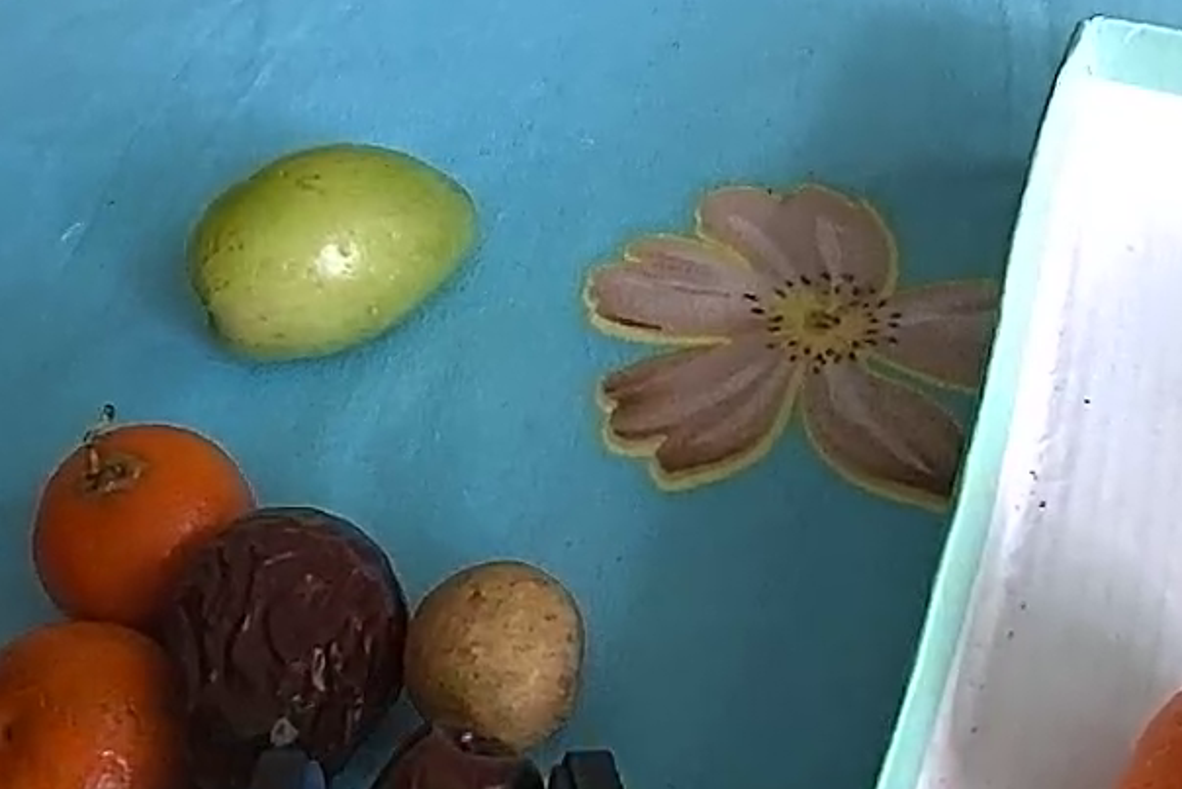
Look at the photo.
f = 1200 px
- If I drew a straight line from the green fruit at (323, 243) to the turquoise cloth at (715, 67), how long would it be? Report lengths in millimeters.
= 101
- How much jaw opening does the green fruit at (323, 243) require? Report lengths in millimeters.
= 36
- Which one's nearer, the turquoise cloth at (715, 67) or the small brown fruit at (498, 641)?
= small brown fruit
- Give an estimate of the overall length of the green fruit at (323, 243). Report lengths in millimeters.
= 50
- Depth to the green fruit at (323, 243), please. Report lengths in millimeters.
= 200
